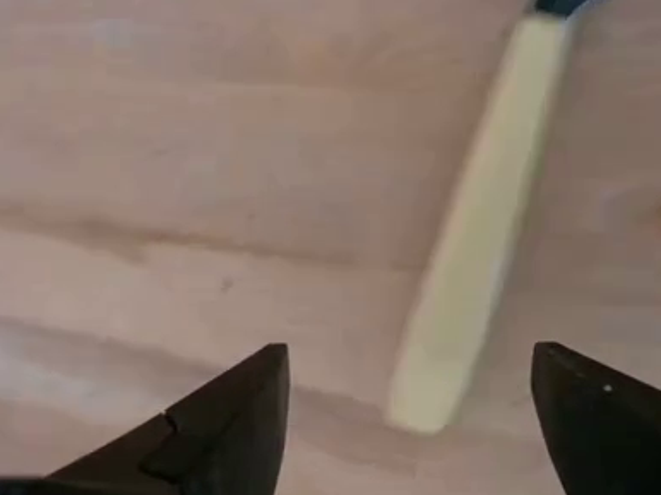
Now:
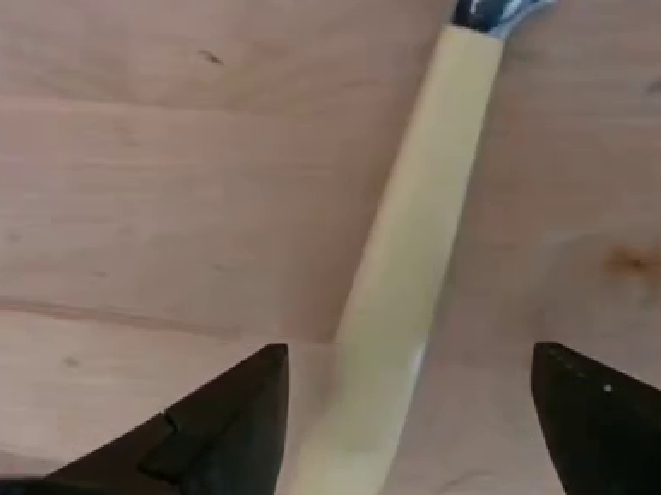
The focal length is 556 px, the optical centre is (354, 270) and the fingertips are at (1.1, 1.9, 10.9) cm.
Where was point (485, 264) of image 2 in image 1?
[558, 211]
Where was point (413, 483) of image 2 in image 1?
[493, 395]
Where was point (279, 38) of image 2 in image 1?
[397, 25]
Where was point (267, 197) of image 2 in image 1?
[383, 155]
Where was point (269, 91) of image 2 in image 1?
[388, 69]
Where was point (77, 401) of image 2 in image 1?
[230, 317]
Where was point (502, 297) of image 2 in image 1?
[571, 239]
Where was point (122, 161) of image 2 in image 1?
[276, 128]
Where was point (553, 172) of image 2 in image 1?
[616, 133]
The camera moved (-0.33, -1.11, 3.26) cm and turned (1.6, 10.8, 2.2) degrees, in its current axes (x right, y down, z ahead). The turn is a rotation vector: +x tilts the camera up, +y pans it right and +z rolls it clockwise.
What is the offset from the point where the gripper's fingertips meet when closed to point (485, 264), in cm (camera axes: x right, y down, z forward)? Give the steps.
Match in image 1: (558, 211)
Lens distortion: small
Corrected for the turn = (558, 211) rotated by (-1.6, -10.8, -2.2) degrees = (443, 224)
Parallax in x = 443 - 485 = -42 px
Pixels from centre = 443 - 354 = 89 px
Depth = (focal length · move right - pixels from centre · move ahead) / parallax = (556 · (-0.33) - 89 · 3.26) / (-42) = (-183.48 - 290.14) / (-42) = -473.62 / (-42) = 11.3 cm
Right of the camera = (x - centre x) · depth / focal length = (485 - 354) · 11.3 / 556 = 2.7 cm
Down from the camera = (y - centre y) · depth / focal length = (264 - 270) · 11.3 / 556 = -0.1 cm
From the fingertips = (right, down, depth) - fingertips = (2.7, -0.1, 11.3) - (1.1, 1.9, 10.9) = (1.6, -2.0, 0.4) cm
If I closed now, would that point be between the fingertips? maybe
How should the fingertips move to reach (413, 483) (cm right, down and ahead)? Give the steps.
Match in image 1: (493, 395)
Lens distortion: small
Corrected for the turn = (493, 395) rotated by (-1.6, -10.8, -2.2) degrees = (391, 404)
Parallax in y = 404 - 483 = -79 px
Pixels from centre = 404 - 270 = 134 px
Depth = (focal length · move down - pixels from centre · move ahead) / parallax = (556 · (-1.11) - 134 · 3.26) / (-79) = (-617.16 - 436.84) / (-79) = -1054 / (-79) = 13.3 cm
Right of the camera = (x - centre x) · depth / focal length = (413 - 354) · 13.3 / 556 = 1.4 cm
Down from the camera = (y - centre y) · depth / focal length = (483 - 270) · 13.3 / 556 = 5.1 cm
From the fingertips = (right, down, depth) - fingertips = (1.4, 5.1, 13.3) - (1.1, 1.9, 10.9) = (0.3, 3.2, 2.4) cm
If I closed now, would that point be between the fingertips? no
